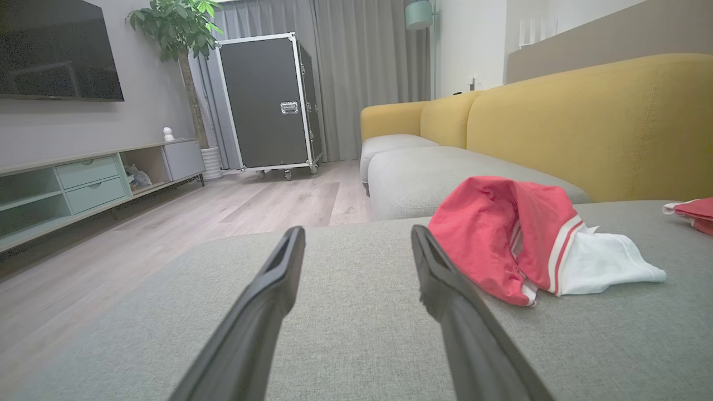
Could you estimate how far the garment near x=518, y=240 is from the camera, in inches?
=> 12.0 inches
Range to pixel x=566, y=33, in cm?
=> 122.9 centimeters
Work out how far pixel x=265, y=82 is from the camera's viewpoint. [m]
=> 2.488 meters
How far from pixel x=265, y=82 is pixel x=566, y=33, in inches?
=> 88.8 inches
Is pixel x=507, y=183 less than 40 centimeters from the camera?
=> yes
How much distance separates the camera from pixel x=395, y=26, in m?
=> 3.378 meters
